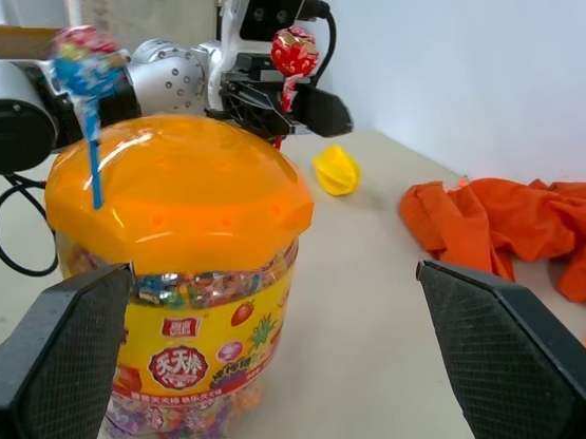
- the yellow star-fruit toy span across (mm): 66
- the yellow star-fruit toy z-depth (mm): 635
